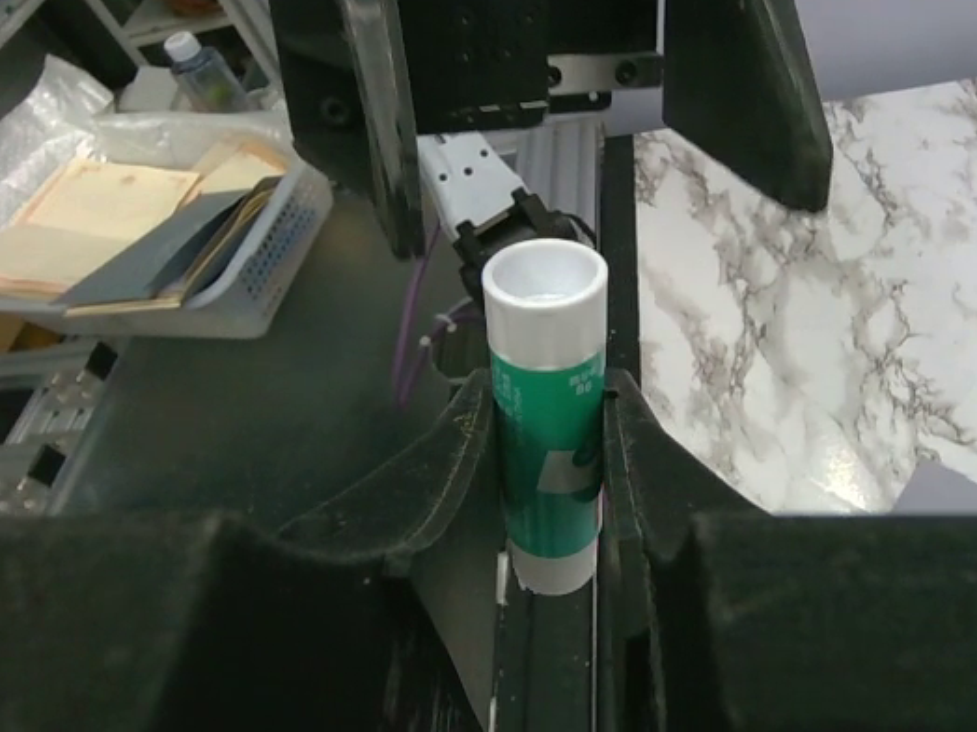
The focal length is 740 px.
The distance between the lens and the glue stick is 111 millimetres.
The physical width of the glue stick comes out to 17 millimetres.
The depth of the small white cap @ (181, 47) is 790 millimetres.
